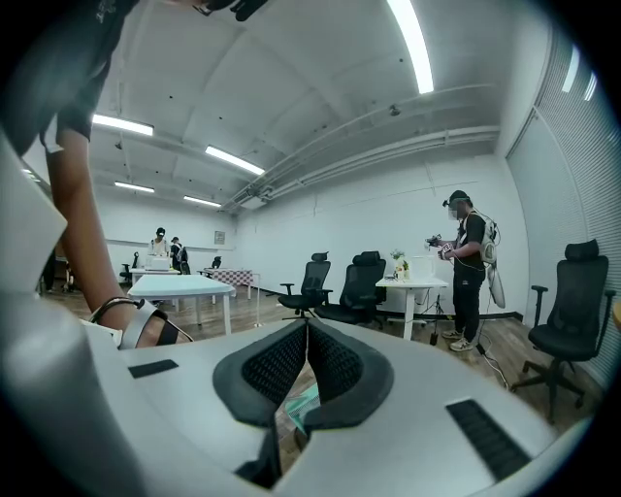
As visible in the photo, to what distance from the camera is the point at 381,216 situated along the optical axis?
2.527 metres

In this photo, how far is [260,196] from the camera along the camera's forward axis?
13.544 feet

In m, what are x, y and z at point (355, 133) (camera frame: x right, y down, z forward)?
(0.909, -2.145, 2.279)

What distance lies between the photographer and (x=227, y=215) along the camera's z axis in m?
5.878

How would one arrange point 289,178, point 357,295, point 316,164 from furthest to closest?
point 289,178
point 316,164
point 357,295

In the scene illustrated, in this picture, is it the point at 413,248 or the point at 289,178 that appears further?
the point at 289,178

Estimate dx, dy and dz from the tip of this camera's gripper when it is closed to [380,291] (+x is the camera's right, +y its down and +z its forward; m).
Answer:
(1.089, 0.597, 1.873)

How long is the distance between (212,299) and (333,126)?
15.520 feet

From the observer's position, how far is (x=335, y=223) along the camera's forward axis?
3148mm

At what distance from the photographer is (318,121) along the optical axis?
2.524 metres

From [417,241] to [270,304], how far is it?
3.230 meters

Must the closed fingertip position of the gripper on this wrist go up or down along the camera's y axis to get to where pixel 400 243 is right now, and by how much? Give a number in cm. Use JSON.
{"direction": "up", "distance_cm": 12.9}

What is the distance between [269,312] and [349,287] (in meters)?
1.709

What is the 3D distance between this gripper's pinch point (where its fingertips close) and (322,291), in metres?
1.687

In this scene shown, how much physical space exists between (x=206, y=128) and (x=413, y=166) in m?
4.247

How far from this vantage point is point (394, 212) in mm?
2386

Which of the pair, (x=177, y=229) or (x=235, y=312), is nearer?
(x=235, y=312)

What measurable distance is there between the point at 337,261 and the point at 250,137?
133.53 inches

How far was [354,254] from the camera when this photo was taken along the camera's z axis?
2.801 metres

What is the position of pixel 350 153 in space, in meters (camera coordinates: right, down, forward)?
(0.997, -2.147, 2.959)

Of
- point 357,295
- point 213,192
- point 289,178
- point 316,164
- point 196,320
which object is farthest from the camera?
point 213,192

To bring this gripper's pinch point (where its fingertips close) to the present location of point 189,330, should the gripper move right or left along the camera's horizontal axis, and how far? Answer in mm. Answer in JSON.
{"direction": "left", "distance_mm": 1647}

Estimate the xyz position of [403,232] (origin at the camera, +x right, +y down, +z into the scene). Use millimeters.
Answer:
(1653, -260, 2264)

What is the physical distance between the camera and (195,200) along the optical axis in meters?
3.869

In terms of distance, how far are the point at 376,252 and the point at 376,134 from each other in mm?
2398

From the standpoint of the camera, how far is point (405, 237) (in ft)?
7.341
